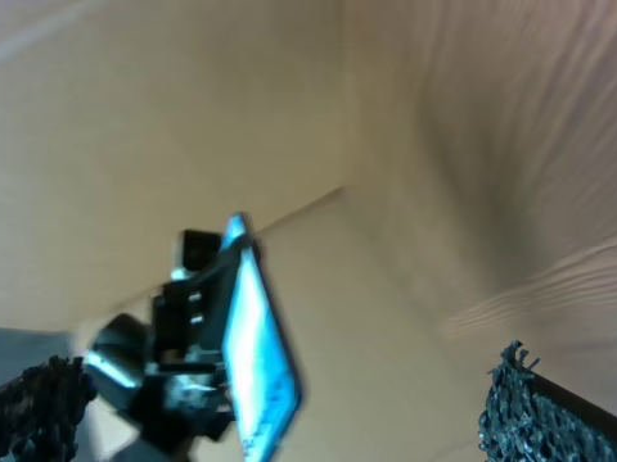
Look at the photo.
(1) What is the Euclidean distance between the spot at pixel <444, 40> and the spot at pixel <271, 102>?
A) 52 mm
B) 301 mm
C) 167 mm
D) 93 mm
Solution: B
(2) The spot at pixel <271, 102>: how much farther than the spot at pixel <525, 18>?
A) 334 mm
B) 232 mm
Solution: A
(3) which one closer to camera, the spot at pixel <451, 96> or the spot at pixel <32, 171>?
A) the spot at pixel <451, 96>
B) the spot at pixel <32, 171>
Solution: A
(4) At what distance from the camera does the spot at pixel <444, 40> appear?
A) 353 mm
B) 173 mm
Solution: A
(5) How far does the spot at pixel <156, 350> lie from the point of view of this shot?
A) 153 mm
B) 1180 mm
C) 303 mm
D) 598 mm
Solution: C
